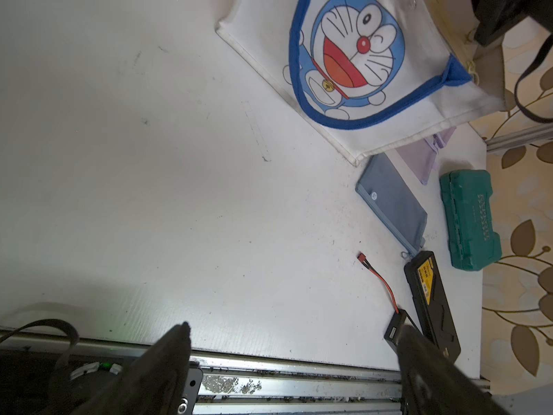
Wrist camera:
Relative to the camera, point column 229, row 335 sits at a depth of 12.4 inches.
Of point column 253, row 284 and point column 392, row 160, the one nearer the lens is point column 253, row 284.
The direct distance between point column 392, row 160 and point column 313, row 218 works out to 10.2 inches.
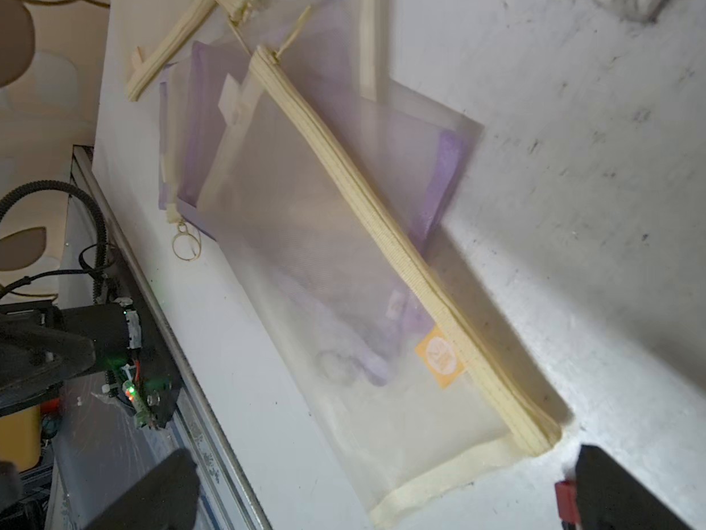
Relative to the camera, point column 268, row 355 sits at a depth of 10.6 inches.
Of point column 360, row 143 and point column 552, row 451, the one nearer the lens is point column 552, row 451.
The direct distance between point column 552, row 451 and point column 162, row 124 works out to 15.3 inches.
